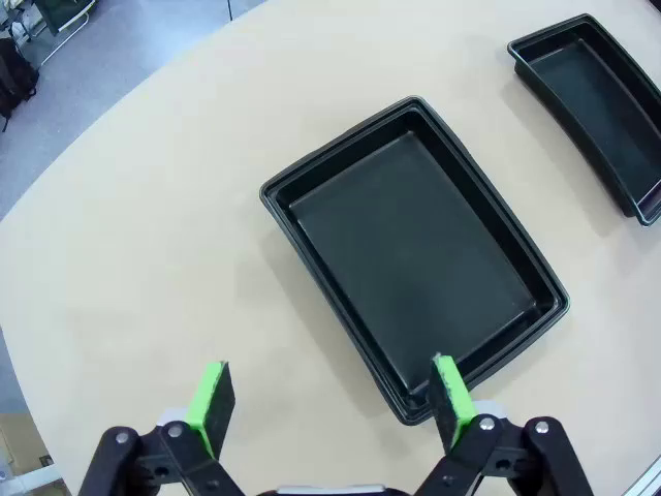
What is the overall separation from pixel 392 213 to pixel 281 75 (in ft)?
0.52

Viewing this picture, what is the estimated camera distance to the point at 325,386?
25.3cm

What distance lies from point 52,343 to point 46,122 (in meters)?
1.83

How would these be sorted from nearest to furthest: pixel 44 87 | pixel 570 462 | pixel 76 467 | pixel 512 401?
pixel 570 462, pixel 512 401, pixel 76 467, pixel 44 87

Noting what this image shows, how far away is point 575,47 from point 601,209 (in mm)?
176

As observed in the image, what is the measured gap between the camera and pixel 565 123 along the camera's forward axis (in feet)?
0.84

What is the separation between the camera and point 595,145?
230 mm

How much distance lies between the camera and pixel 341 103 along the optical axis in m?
0.29

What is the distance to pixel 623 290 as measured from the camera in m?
0.24

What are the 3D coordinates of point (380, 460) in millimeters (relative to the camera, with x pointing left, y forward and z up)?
(-36, 239, -150)

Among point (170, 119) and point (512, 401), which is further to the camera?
point (170, 119)

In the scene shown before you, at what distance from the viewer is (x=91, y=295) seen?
288 mm

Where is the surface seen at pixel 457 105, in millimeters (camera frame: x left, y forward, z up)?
(-104, 279, 121)

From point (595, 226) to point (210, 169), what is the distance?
0.32 m

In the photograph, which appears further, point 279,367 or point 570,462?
point 279,367

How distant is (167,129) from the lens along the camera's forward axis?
30.8cm

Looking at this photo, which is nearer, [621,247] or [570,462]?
[570,462]

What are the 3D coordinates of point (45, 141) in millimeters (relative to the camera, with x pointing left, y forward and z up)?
(1430, 1416, 560)

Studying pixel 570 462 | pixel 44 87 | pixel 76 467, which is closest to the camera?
pixel 570 462

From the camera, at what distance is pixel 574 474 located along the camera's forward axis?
67mm

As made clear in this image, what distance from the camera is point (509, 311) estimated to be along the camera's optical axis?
9.65 inches

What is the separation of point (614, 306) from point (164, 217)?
0.38 m

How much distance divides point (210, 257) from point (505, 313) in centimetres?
22.6
